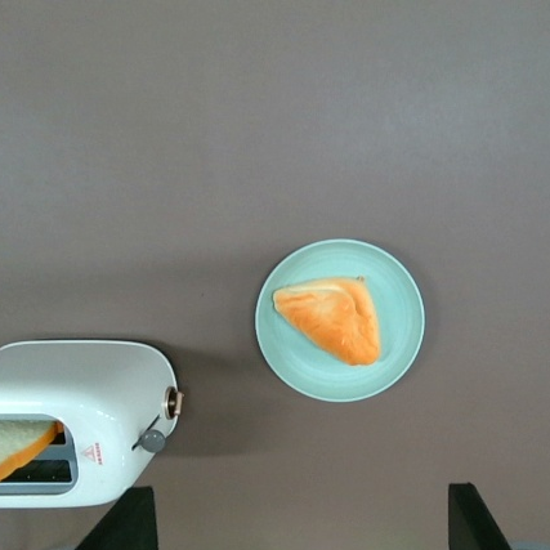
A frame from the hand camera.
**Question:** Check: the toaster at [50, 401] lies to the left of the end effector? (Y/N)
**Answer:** Y.

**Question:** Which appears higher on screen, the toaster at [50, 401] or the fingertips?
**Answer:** The toaster at [50, 401].

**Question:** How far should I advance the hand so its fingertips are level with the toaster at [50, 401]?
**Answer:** 12.0 in.

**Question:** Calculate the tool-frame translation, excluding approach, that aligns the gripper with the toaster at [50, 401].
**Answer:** 10.4 in left, then 2.9 in down.

